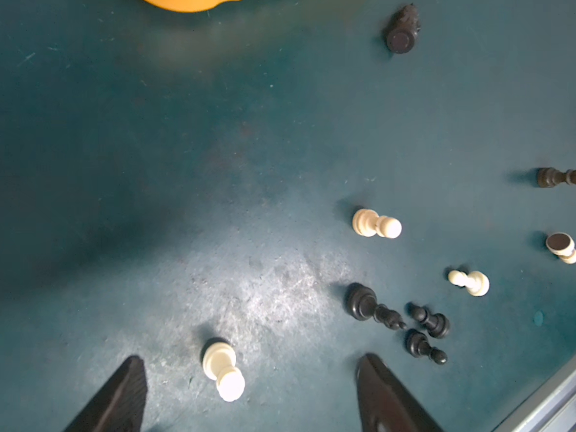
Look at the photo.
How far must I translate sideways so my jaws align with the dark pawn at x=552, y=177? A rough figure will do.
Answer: right: 232mm
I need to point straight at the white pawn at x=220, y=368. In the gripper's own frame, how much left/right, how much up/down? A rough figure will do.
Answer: left: 15mm, down: 54mm
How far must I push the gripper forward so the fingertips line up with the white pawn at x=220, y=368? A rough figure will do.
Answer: 44mm
